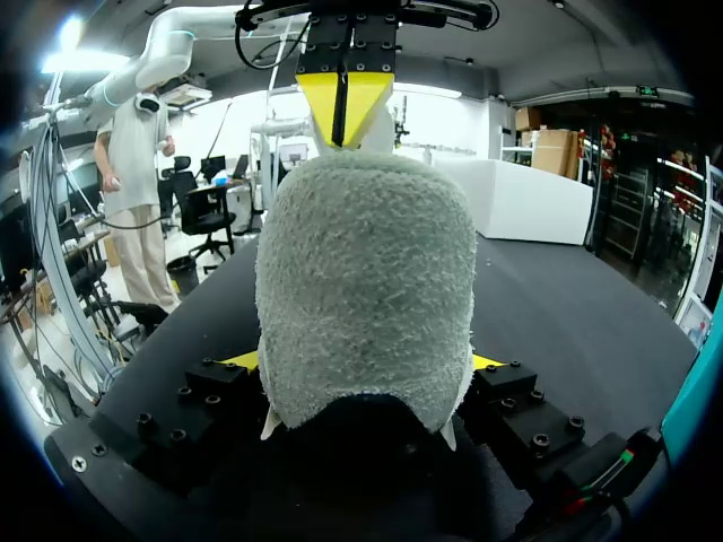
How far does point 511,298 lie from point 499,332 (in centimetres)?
6.4

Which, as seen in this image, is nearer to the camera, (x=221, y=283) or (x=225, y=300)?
(x=225, y=300)

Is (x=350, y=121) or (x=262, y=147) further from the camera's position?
(x=262, y=147)

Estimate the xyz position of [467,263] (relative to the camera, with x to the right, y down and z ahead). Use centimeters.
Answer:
(2.9, -0.1, 6.3)

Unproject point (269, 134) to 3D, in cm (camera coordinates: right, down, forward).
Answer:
(-75.9, -106.4, 162.0)

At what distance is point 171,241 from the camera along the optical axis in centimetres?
263.8

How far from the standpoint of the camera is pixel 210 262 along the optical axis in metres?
1.974

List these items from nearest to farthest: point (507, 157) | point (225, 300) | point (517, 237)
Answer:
point (225, 300)
point (517, 237)
point (507, 157)

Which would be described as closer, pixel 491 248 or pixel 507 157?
pixel 491 248

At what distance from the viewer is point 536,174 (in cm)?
32.8

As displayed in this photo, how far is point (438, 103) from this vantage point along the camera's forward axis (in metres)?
3.642

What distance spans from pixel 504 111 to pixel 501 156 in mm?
1071

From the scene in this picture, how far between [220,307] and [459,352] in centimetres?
20.6

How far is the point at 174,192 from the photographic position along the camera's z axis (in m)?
1.617

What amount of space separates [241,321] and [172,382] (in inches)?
3.18

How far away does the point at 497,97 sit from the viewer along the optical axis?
3.458 meters

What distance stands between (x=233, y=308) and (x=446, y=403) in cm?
19.2

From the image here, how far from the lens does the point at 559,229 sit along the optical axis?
374 millimetres

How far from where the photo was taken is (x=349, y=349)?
0.184 ft

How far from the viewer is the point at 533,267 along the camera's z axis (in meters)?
0.282

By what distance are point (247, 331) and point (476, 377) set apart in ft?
0.525

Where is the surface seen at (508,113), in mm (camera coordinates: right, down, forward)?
(3067, -3224, 3574)

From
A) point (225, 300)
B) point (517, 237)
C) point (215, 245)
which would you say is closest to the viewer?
point (225, 300)
